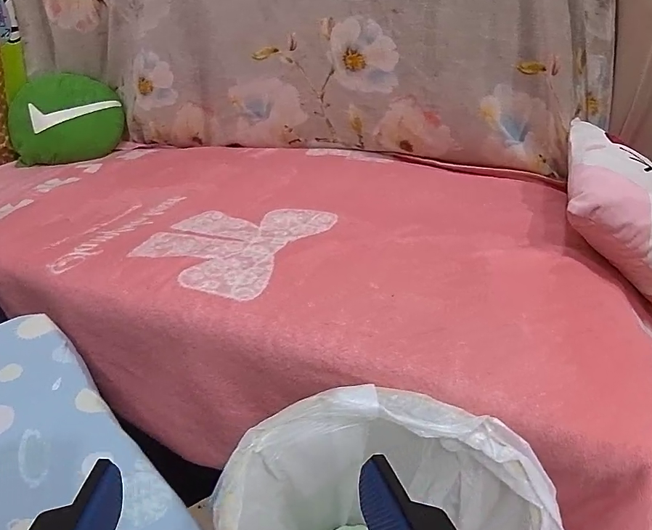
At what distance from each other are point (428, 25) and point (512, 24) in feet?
0.563

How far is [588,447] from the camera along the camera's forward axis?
32.5 cm

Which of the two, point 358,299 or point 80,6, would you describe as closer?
point 358,299

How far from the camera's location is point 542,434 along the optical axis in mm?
340

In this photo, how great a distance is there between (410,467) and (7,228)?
0.776m

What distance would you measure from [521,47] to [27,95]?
1.260m

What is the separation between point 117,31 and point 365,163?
0.778m

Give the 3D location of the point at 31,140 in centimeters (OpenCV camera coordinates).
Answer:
(-80.5, -40.1, 105.8)

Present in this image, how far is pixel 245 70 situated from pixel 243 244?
2.004 feet

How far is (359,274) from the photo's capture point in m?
0.531

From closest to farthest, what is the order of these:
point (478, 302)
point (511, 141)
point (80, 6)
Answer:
point (478, 302) < point (511, 141) < point (80, 6)

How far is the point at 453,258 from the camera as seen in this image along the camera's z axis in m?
0.573

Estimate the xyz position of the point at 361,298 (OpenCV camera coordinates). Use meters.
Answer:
(0.038, 0.036, 0.486)

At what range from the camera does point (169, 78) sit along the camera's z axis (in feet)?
3.527

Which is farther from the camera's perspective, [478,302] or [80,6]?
[80,6]

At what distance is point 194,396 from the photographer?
48.5cm

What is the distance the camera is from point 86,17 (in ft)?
3.326

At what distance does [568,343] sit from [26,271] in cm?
71.3

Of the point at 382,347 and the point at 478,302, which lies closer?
the point at 382,347

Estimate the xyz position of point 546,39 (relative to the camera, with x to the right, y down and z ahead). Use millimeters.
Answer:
(449, -461, 736)

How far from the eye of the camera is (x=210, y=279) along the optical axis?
501mm

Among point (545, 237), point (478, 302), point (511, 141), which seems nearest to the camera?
point (478, 302)

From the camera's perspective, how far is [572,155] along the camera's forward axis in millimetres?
690
